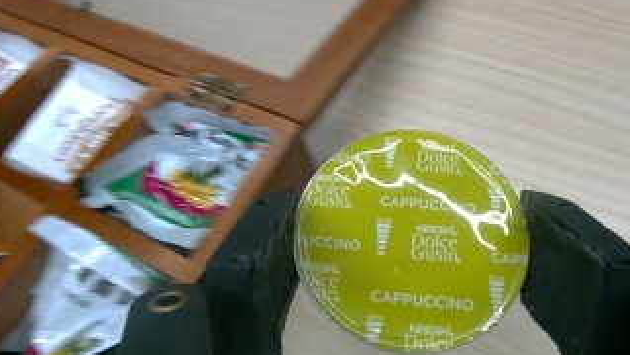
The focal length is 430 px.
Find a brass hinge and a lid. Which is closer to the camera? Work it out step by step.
Brass hinge: pixel (212, 89), depth ≈ 17.6 cm
Lid: pixel (413, 240), depth ≈ 8.5 cm
Comparison: 8.5 < 17.6
Closer: lid
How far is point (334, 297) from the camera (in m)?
0.09
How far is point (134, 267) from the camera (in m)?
0.15
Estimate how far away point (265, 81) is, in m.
0.18
